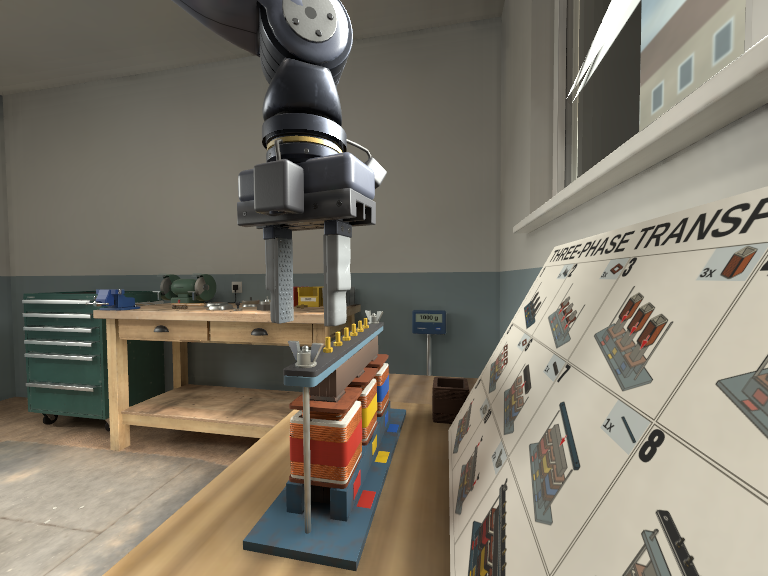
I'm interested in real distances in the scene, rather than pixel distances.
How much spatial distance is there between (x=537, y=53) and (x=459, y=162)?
0.797m

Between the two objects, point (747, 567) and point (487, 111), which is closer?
point (747, 567)

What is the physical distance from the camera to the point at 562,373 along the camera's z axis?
23.3 cm

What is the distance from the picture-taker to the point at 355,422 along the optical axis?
317mm

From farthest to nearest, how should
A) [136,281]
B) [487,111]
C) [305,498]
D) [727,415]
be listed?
[136,281]
[487,111]
[305,498]
[727,415]

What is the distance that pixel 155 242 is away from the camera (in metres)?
2.533

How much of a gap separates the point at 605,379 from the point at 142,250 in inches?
125.40

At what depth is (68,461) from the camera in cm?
184.7

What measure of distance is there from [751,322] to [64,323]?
3.094 meters

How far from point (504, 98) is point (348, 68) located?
108.2cm

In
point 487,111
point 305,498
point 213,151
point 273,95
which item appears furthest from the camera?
point 213,151

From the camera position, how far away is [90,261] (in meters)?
2.666

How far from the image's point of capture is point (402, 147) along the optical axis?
212.5 cm

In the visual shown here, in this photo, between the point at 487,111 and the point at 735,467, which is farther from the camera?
the point at 487,111

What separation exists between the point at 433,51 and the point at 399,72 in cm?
24.9

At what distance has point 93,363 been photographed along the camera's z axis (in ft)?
6.939

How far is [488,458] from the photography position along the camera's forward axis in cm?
28.0

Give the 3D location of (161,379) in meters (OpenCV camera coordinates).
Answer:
(-1.785, 0.734, 2.528)

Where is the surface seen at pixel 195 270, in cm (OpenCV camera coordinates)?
(-147.7, -13.7, 246.9)

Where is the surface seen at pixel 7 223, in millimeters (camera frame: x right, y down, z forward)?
(-3376, -578, 2826)

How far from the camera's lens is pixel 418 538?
0.910 feet

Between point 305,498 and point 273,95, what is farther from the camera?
point 305,498

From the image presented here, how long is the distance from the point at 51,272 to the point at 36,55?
5.466 ft
